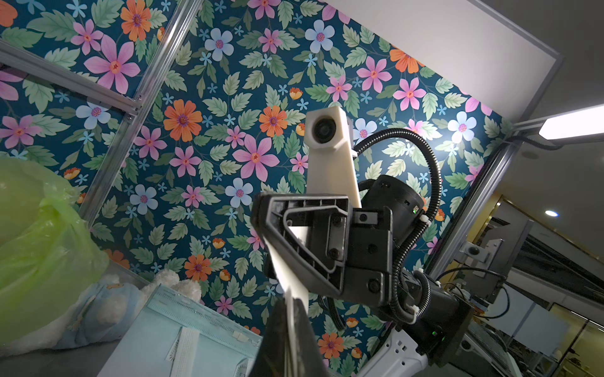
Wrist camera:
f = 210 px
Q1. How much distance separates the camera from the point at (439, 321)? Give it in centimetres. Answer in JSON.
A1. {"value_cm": 34.8}

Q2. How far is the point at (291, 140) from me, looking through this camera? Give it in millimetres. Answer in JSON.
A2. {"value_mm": 661}

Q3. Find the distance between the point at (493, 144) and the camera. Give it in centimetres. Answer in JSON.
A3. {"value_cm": 66.8}

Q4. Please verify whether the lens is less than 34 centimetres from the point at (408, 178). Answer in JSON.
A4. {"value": false}

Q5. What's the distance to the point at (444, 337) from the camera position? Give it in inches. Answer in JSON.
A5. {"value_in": 13.7}

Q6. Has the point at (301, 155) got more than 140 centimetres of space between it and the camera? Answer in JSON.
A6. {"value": false}

